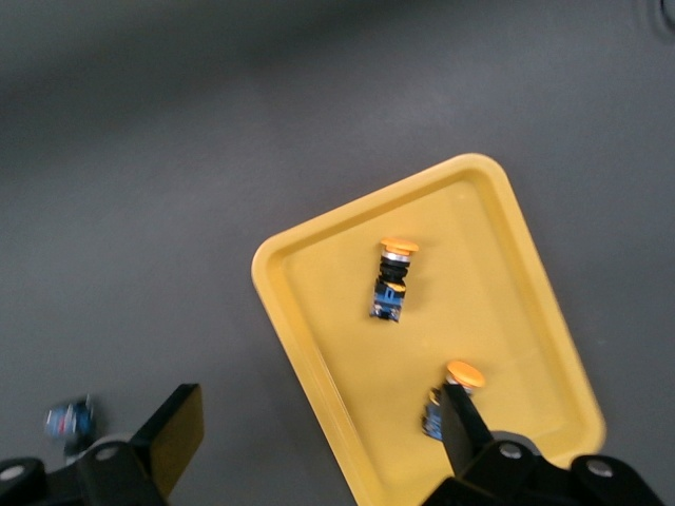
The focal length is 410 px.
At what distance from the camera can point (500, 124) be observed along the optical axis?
1.330 ft

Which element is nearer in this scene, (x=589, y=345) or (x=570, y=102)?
(x=570, y=102)

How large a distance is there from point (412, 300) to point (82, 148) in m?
0.39

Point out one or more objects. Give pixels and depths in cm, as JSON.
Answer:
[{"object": "yellow plastic tray", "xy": [307, 349], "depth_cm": 42.8}]

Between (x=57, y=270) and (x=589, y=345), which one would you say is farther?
(x=57, y=270)

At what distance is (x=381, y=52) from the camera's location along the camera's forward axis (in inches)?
15.96

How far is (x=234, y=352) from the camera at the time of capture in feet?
1.49

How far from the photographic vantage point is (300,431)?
460mm

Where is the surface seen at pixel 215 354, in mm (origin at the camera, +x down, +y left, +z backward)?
(112, 140, -457)

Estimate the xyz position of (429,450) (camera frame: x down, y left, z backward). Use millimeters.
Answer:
(218, -99, -450)

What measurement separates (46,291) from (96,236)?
0.298 ft

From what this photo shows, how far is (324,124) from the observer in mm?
418

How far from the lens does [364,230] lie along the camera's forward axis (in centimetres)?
42.5

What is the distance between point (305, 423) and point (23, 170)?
0.42 m

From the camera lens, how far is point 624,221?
408 mm

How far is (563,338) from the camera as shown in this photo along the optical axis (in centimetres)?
40.1

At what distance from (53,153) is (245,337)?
0.29 m

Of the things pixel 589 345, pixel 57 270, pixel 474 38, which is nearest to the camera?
pixel 474 38
